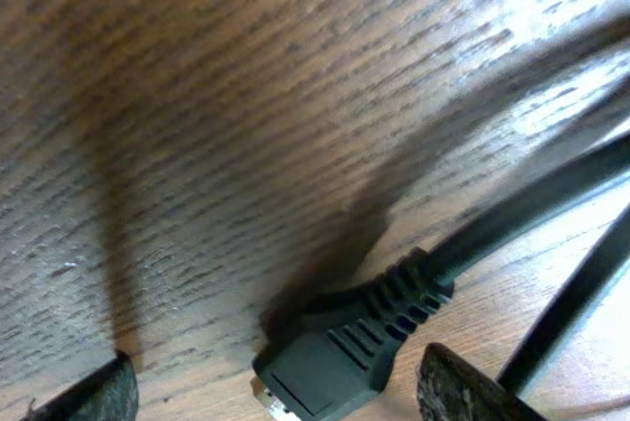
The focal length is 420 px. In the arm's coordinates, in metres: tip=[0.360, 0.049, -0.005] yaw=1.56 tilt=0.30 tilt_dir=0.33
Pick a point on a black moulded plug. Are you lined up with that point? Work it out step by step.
Black moulded plug: at (336, 359)
Where the gripper would land: (277, 388)
Error right in the image ~ 0.011 m
Error up in the image ~ 0.016 m
Image right, in the arm's axes = (cos(yaw), sin(yaw)) = (cos(1.56), sin(1.56)) = (0.011, 1.000)
Image up, in the arm's axes = (-sin(yaw), cos(yaw)) = (-1.000, 0.011)
Move = error right * image right + error up * image up = 0.011 * (0.011, 1.000) + 0.016 * (-1.000, 0.011) = (-0.016, 0.011) m
Target = tip + move = (0.360, 0.049) + (-0.016, 0.011) = (0.344, 0.060) m
Distance to move = sqrt((-0.016)**2 + 0.011**2) = 0.019 m
Lined up (within 0.02 m)? 0.019 < 0.02, so yes
